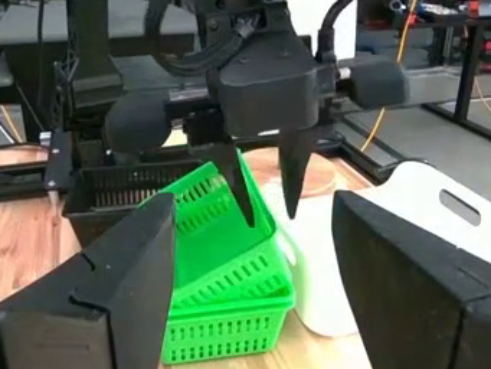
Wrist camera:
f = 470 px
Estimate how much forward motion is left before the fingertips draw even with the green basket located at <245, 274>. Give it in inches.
7.3
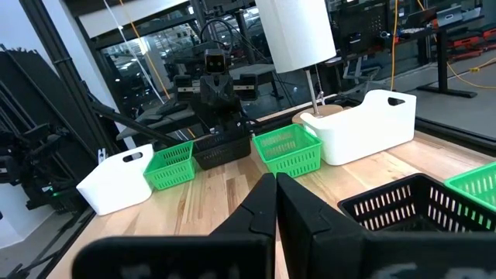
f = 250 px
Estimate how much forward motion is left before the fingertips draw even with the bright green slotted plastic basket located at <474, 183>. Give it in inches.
6.0
